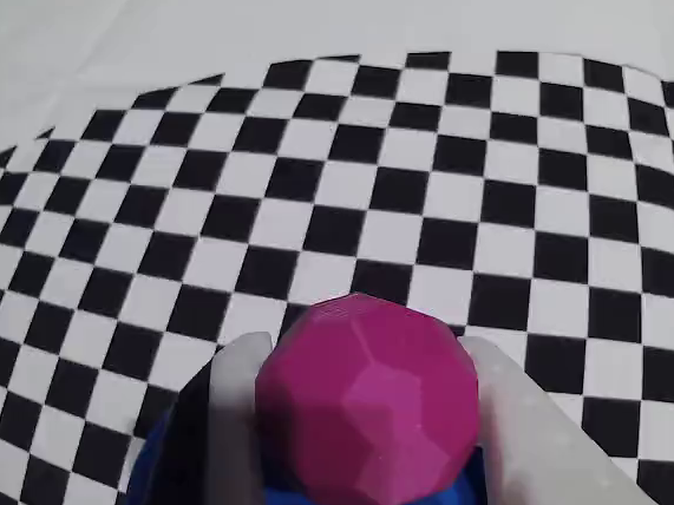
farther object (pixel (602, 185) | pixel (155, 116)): pixel (155, 116)
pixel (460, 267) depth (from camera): 22 cm
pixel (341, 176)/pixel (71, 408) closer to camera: pixel (71, 408)
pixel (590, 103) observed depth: 25 cm
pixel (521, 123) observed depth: 25 cm
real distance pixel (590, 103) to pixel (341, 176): 11 cm
